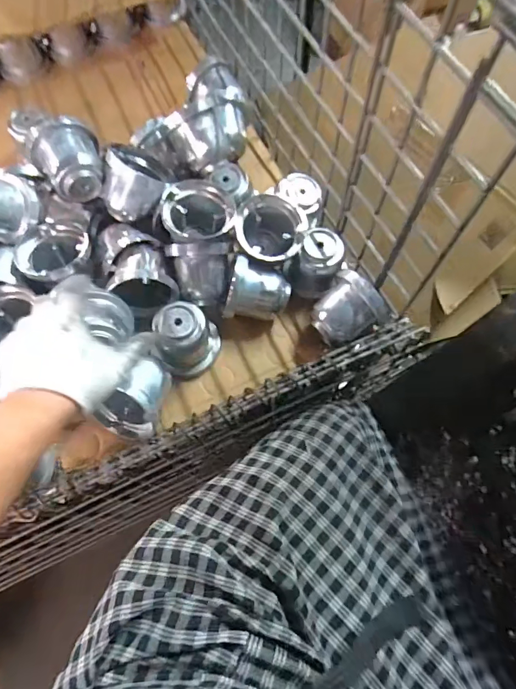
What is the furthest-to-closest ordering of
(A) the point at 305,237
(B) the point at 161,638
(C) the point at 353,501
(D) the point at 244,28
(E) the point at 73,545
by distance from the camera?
(E) the point at 73,545, (D) the point at 244,28, (A) the point at 305,237, (C) the point at 353,501, (B) the point at 161,638

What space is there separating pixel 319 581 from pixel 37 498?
32.8cm

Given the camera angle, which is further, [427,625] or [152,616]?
[427,625]

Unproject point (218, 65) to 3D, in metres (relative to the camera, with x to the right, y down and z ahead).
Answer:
(-0.063, -0.441, 0.656)

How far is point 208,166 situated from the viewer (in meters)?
0.594

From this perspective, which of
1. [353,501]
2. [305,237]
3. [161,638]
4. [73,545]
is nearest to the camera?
[161,638]

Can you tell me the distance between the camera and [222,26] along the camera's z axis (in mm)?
687

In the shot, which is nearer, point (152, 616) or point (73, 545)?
point (152, 616)

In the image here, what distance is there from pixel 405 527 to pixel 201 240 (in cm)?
42.0

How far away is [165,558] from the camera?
1.329ft

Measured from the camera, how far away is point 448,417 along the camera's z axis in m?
1.000

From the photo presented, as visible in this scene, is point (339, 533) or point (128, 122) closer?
point (339, 533)

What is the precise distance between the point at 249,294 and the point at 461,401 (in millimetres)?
713

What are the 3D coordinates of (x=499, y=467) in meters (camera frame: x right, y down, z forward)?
(0.551, 0.280, 0.947)

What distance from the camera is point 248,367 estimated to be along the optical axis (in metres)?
0.573

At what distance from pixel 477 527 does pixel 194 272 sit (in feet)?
2.838

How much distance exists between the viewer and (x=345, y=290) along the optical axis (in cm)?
53.9

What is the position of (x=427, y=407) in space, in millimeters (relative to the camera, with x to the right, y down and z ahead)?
(417, 154, 1018)

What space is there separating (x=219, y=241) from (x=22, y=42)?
1.965 ft

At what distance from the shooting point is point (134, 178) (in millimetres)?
538

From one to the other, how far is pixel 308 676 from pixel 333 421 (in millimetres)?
257

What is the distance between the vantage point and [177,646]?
1.164ft

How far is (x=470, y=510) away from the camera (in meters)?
0.949
